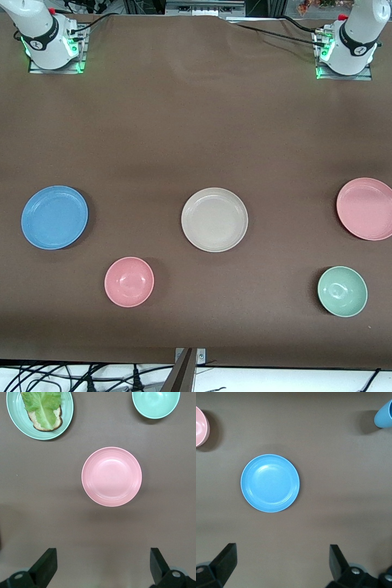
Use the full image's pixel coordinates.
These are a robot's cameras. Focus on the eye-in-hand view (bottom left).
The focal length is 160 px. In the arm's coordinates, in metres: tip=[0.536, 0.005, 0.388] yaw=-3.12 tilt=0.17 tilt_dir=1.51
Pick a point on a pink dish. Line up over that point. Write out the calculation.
Pink dish: pixel (111, 476)
Going straight down, the gripper lands at: (112, 481)
Error right in the picture ≈ 0.000 m
Error up in the picture ≈ 0.015 m
Picture right, in the arm's axes = (cos(yaw), sin(yaw)) = (cos(-3.12), sin(-3.12)) = (-1.000, -0.022)
Picture up, in the arm's axes = (-sin(yaw), cos(yaw)) = (0.022, -1.000)
Move = error right × picture right + error up × picture up = 0.000 × (-1.000, -0.022) + 0.015 × (0.022, -1.000) = (0.000, -0.015) m
Target = tip + move = (0.536, 0.005) + (0.000, -0.015) = (0.536, -0.010) m
Length of the move = √(0.000² + (-0.015)²) = 0.015 m
Already lined up (within 0.02 m)? 0.015 < 0.02, so yes
